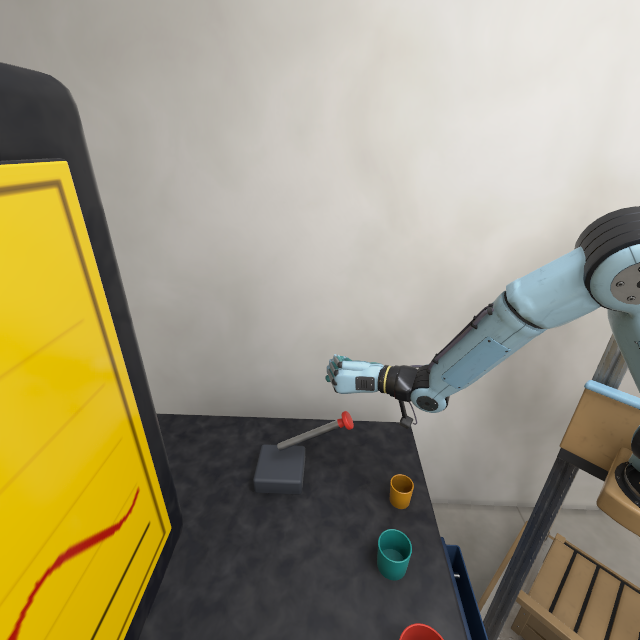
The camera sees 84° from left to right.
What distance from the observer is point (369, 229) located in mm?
1195

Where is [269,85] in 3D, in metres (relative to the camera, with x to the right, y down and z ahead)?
(-0.147, -0.682, 1.023)

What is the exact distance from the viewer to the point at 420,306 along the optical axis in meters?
1.314

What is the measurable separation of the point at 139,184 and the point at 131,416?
1052 mm

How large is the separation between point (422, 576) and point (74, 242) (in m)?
0.829

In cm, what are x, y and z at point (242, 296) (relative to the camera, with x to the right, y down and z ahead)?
(-29.2, -8.9, 132.6)

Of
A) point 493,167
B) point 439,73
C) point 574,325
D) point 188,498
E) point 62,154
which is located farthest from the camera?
point 574,325

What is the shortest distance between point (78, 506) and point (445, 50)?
124.9cm

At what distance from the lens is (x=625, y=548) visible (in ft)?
5.245

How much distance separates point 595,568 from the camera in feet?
3.993

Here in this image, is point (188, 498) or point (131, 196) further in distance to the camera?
point (131, 196)

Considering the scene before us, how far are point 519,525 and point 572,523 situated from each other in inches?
10.36

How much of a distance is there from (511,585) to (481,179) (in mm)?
1209

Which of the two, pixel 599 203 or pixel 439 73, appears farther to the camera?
pixel 599 203

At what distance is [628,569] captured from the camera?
1519 millimetres

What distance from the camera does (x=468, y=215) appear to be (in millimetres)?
1161

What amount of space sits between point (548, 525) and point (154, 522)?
3.200ft

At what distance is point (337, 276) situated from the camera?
127.5cm

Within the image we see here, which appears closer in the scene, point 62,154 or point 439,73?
point 62,154

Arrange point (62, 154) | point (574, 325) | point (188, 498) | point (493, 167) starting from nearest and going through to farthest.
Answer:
point (62, 154), point (188, 498), point (493, 167), point (574, 325)

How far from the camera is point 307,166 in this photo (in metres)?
1.116

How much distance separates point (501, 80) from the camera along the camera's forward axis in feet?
3.264

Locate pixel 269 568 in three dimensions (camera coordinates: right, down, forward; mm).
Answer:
(-104, 511, 723)
